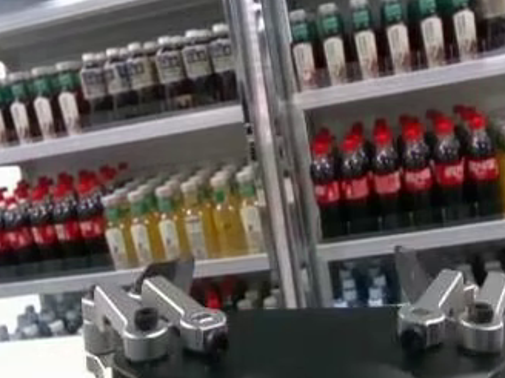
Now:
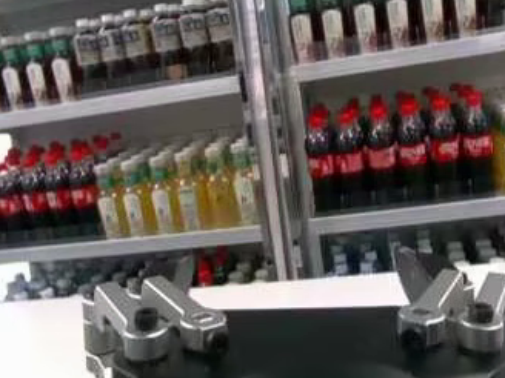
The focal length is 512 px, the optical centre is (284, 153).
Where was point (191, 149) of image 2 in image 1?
[197, 179]
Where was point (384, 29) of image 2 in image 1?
[385, 55]
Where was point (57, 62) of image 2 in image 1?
[64, 95]
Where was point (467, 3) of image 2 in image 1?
[467, 27]
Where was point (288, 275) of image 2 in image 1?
[297, 301]
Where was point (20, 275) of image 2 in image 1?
[30, 308]
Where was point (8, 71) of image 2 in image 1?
[16, 106]
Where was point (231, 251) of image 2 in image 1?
[240, 279]
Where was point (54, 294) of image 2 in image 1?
[64, 326]
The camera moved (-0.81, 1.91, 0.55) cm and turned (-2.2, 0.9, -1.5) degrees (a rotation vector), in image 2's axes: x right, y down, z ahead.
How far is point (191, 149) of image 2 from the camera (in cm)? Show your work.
Same point in image 1: (197, 179)
Lens distortion: small
Without the rotation = (197, 179) rotated by (2.2, -0.9, 1.5) degrees = (188, 157)
Disparity in y = 157 - 149 = 8 px, too small to triangulate
Estimated depth ≈ 130.0 cm
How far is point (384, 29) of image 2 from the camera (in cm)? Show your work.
Same point in image 1: (385, 55)
Lens distortion: small
Without the rotation = (385, 55) rotated by (2.2, -0.9, 1.5) degrees = (380, 37)
Disparity in y = 37 - 29 = 8 px, too small to triangulate
Estimated depth ≈ 118.9 cm
